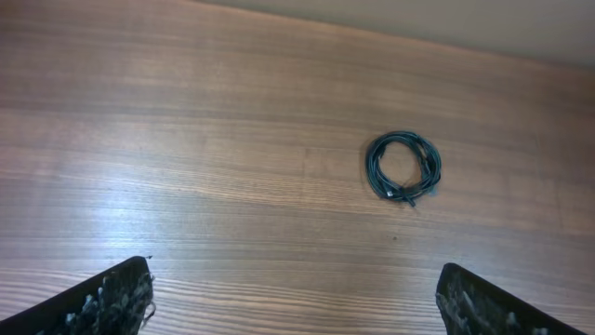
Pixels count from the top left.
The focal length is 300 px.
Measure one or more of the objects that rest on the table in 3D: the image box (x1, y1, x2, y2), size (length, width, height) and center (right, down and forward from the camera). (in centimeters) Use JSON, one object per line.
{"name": "coiled black cable", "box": [365, 131, 442, 207], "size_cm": [13.7, 12.4, 1.6], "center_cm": [18.1, -0.3, 52.0]}

